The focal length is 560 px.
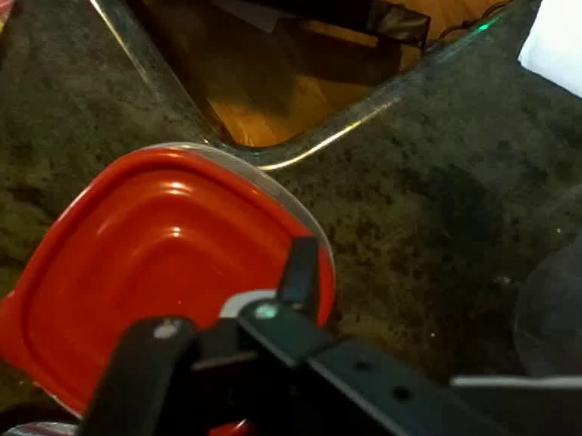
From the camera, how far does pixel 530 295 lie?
1.373ft

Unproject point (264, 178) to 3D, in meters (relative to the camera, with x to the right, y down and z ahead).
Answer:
(-0.015, -0.023, 0.327)

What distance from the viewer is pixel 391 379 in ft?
0.289

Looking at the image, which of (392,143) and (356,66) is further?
(356,66)

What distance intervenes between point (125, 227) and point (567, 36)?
13.62 inches

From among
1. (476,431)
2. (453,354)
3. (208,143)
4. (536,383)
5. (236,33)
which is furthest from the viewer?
(236,33)

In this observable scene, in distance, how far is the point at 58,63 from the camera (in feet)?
1.288

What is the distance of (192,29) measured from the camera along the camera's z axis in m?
1.098

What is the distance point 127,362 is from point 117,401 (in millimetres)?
11

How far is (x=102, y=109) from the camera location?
397 millimetres

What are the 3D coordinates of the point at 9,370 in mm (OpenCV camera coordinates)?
(-192, 105, 416)

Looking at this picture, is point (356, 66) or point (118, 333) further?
point (356, 66)

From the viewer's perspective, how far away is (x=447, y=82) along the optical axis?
40.7cm

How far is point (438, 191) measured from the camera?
0.416 metres

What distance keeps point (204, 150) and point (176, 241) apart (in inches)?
2.12

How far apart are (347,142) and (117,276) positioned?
0.184 metres

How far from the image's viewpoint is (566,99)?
0.412 m

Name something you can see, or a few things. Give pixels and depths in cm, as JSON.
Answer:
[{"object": "rounded-square red lid", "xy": [167, 243], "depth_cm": 32.4}]
